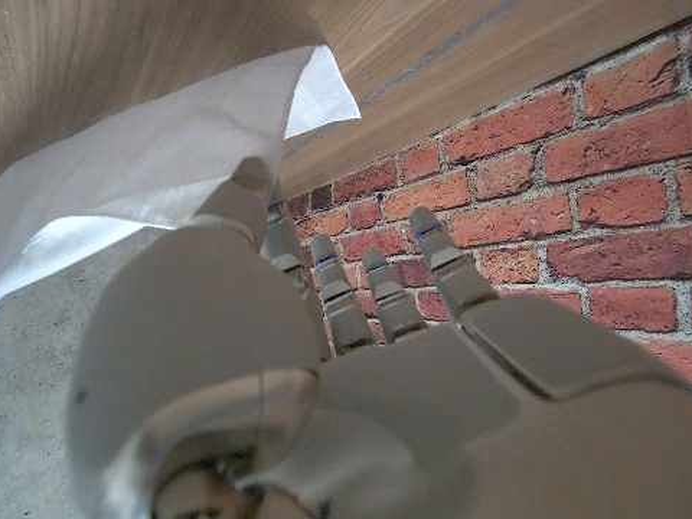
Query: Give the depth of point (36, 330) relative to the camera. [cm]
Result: About 59.3 cm
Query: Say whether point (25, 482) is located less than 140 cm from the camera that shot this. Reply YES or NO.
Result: YES
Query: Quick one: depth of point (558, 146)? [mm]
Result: About 513 mm
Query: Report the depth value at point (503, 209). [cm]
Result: About 57.2 cm
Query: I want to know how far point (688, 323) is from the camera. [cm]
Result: About 45.7 cm
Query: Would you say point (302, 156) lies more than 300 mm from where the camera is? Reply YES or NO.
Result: YES
